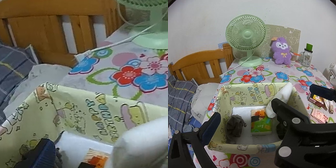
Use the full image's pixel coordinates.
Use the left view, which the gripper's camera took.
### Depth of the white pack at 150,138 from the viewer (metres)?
0.146 m

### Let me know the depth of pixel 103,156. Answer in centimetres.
22.6 cm

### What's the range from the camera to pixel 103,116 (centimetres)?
23.1 cm

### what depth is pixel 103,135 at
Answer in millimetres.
249 mm

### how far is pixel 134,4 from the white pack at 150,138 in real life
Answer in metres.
0.359 m

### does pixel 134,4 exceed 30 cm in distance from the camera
Yes

